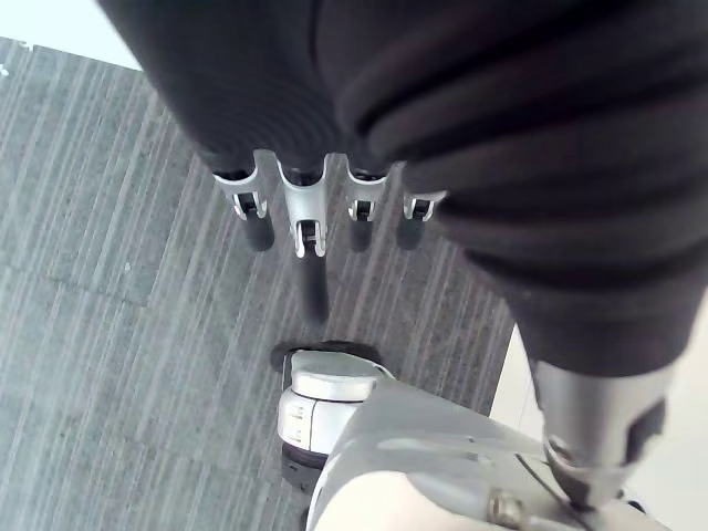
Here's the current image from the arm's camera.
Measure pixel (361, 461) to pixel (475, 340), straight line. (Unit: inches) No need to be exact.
21

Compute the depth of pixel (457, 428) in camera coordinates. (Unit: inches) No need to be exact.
6

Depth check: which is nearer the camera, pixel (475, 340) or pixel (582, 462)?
pixel (582, 462)

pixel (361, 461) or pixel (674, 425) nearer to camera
pixel (361, 461)

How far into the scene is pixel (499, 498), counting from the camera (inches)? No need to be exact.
4

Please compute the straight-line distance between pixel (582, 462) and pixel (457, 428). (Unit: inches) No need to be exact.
3

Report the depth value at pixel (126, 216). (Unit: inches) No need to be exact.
23

